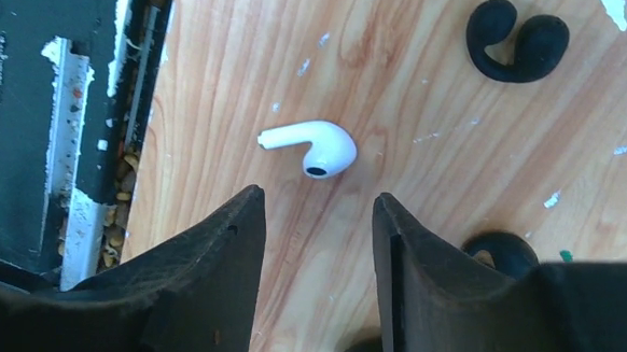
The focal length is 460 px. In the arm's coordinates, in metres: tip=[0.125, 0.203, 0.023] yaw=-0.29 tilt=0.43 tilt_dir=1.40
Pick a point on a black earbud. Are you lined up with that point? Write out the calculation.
Black earbud: pixel (541, 42)
Going straight down, the gripper lands at: (320, 180)
Gap right in the image ≈ 0.061 m
Gap up in the image ≈ 0.052 m
Image right, in the arm's axes = (cos(yaw), sin(yaw)) = (cos(-0.29), sin(-0.29)) = (0.958, -0.286)
Image up, in the arm's axes = (-sin(yaw), cos(yaw)) = (0.286, 0.958)
Move = gap right · image right + gap up · image up = 0.061 · (0.958, -0.286) + 0.052 · (0.286, 0.958) = (0.073, 0.032) m
New position = tip + move = (0.125, 0.203) + (0.073, 0.032) = (0.198, 0.235) m
Length of the move = √(0.073² + 0.032²) = 0.080 m
Lined up (within 0.02 m)? 0.080 ≥ 0.02, so no
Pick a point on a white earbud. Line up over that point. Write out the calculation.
White earbud: pixel (329, 156)
Going straight down, the gripper lands at: (320, 180)
Gap right in the image ≈ 0.003 m
Gap up in the image ≈ 0.010 m
Image right, in the arm's axes = (cos(yaw), sin(yaw)) = (cos(-0.29), sin(-0.29)) = (0.958, -0.286)
Image up, in the arm's axes = (-sin(yaw), cos(yaw)) = (0.286, 0.958)
Move = gap right · image right + gap up · image up = 0.003 · (0.958, -0.286) + 0.010 · (0.286, 0.958) = (0.006, 0.009) m
New position = tip + move = (0.125, 0.203) + (0.006, 0.009) = (0.131, 0.212) m
Length of the move = √(0.006² + 0.009²) = 0.011 m
Lined up to begin with (within 0.02 m)? 0.011 < 0.02, so yes
